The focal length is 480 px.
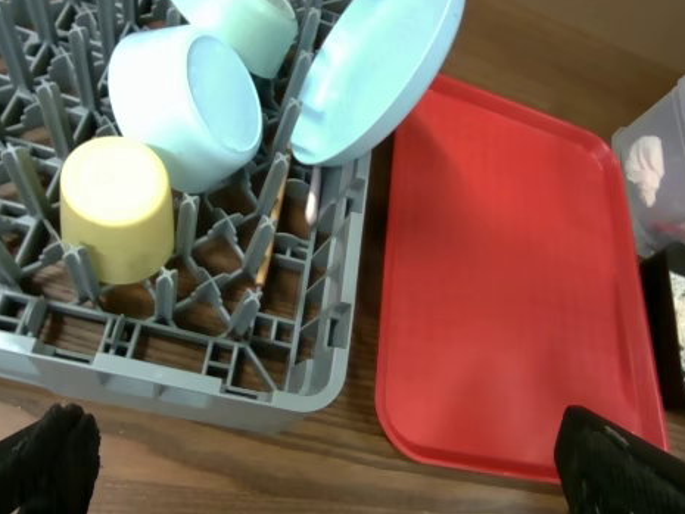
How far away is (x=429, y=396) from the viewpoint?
402 millimetres

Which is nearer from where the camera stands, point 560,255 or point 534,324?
point 534,324

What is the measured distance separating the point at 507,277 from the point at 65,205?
38.9 cm

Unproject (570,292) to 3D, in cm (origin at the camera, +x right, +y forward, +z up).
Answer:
(23.6, 49.9, -3.7)

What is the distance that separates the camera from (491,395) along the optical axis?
1.381ft

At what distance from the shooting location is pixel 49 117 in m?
0.311

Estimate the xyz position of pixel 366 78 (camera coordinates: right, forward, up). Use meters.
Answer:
(0.019, 0.392, 0.145)

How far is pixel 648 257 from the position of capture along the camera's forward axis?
0.546m

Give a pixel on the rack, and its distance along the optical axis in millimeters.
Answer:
(150, 370), 243 millimeters

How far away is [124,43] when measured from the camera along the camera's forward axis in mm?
306

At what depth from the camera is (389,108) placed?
11.78 inches

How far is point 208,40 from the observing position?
1.048ft

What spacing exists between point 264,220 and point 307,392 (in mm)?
116

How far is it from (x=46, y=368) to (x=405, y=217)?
0.322m

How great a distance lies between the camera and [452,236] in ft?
1.559

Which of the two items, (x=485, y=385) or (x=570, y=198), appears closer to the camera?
(x=485, y=385)

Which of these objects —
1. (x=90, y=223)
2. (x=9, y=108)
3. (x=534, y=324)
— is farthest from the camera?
(x=534, y=324)

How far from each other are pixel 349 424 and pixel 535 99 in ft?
1.541
